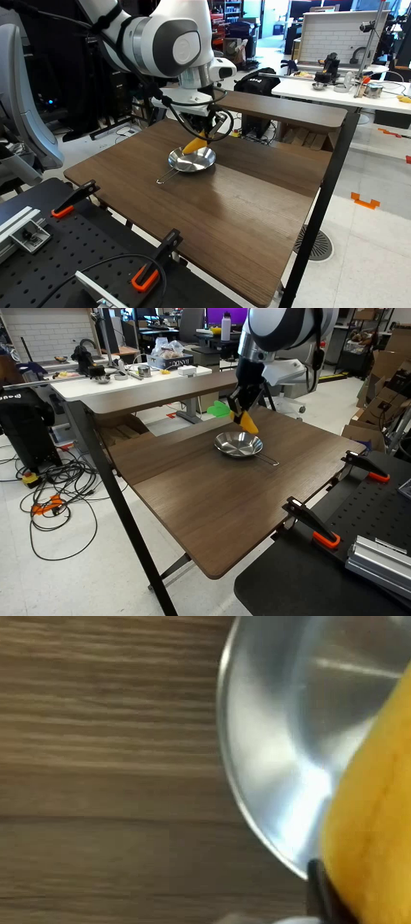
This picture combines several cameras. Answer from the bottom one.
> How far does point [228, 804] lie from the point of view of this shot in cm? A rough figure will do.
24
> What's the z-distance of point [178, 714] from the camera in cm? A rough figure will do.
23
> Please tell me the depth of point [166, 753] as seen from the camera. Use cm. A rough figure will do.
23
> How far apart, point to point, are point [295, 778] and point [17, 635] in cm? A rough figure will do.
9
> What is the direct line distance between point [228, 804] and point [178, 714] in cm? A rough figure will do.
4
